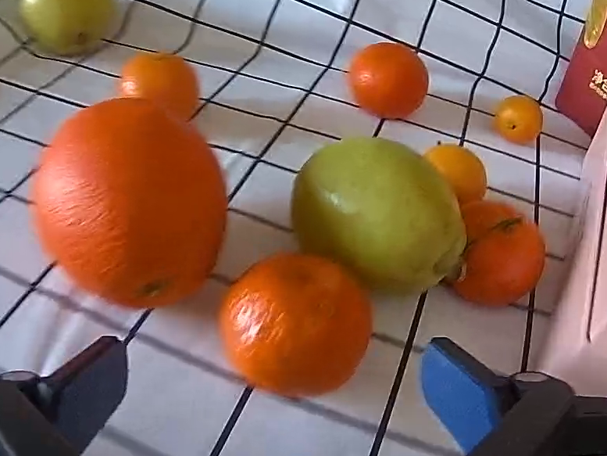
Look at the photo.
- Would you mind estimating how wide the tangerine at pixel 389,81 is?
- Approx. 4.7 cm
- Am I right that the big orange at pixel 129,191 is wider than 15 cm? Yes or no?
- No
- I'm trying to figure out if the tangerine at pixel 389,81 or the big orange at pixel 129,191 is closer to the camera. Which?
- The big orange
